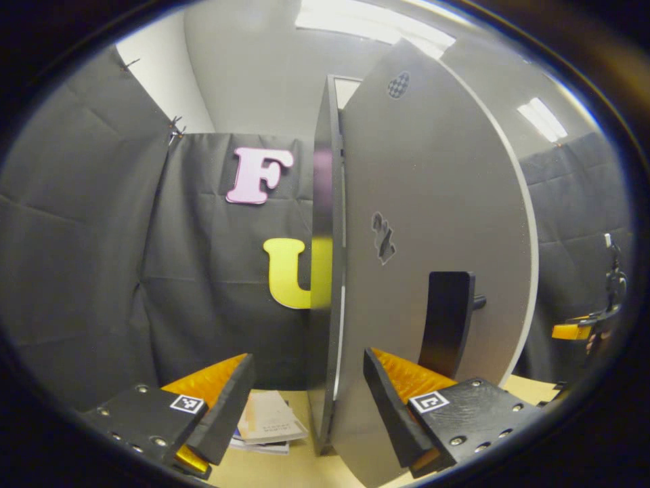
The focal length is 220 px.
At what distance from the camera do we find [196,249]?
31.83 inches

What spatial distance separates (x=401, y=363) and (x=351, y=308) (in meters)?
0.217

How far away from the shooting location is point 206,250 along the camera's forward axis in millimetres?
827

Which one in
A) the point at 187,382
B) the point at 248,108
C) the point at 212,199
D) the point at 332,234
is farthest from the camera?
the point at 248,108

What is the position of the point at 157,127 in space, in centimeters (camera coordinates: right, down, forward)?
(-83.5, -69.6, 69.2)

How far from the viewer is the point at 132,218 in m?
0.619

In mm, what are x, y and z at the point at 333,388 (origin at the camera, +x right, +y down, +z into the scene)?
(24, 299, 315)

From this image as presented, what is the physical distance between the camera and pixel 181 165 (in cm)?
84.6

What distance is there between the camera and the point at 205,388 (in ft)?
0.244

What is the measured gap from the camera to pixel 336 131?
14.51 inches

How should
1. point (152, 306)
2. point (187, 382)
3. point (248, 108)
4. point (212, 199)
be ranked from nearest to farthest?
1. point (187, 382)
2. point (152, 306)
3. point (212, 199)
4. point (248, 108)

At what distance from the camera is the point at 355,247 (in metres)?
0.327

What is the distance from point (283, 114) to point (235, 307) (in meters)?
2.669

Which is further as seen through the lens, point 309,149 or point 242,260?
point 309,149

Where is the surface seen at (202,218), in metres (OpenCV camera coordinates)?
(-0.541, -0.131, 0.846)

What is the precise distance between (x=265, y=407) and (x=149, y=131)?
4.693 feet

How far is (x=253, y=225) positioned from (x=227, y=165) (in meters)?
0.387

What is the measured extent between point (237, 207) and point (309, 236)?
0.361m

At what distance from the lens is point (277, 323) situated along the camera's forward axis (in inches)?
33.84

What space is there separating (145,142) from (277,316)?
112.3cm

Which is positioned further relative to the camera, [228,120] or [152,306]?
[228,120]

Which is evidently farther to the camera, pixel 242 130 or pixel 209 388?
pixel 242 130

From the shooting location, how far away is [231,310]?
2.666 feet
